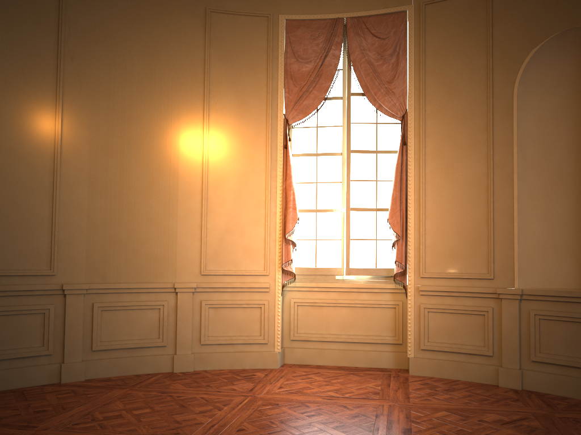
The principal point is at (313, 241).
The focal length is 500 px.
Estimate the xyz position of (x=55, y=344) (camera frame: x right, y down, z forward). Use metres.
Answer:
(-2.33, 0.94, 4.55)

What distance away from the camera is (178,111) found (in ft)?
16.9

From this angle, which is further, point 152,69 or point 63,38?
point 152,69

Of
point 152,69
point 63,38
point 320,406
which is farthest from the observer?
point 152,69

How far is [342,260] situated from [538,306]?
198cm

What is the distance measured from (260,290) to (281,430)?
6.92 feet

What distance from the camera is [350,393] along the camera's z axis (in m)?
4.24

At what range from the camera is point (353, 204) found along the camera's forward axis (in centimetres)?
536

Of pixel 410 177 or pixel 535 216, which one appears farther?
pixel 410 177

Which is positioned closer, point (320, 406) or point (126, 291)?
point (320, 406)

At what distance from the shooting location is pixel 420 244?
5.01 metres

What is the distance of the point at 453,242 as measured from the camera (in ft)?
16.0

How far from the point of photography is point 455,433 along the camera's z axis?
327 cm

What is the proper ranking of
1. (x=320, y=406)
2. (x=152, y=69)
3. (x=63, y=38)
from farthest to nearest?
(x=152, y=69), (x=63, y=38), (x=320, y=406)

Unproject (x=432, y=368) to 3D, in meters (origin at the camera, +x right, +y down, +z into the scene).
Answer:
(1.15, 1.25, 4.90)

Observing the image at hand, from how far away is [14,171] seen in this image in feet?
14.3

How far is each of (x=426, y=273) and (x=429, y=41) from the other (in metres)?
2.35

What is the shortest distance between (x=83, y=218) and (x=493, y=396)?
400cm

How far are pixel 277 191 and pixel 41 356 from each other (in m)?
2.71

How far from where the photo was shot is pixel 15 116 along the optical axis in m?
4.39

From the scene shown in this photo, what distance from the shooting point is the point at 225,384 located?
4.54 m

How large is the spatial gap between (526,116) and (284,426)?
352 centimetres

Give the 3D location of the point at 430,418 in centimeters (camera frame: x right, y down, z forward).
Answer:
(83, 127, 358)
